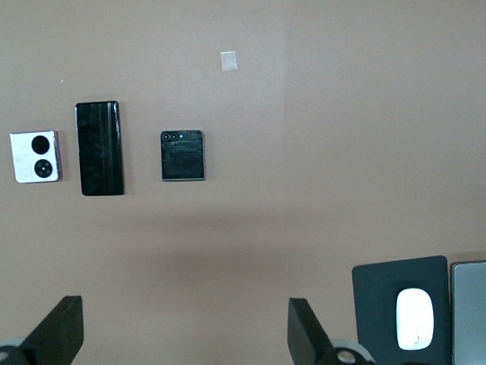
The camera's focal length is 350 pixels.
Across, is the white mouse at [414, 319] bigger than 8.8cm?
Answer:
no
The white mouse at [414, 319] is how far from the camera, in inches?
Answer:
23.1
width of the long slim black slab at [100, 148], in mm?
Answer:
72
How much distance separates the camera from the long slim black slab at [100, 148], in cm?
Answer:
58.2
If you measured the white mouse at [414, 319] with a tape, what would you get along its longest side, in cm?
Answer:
10.7
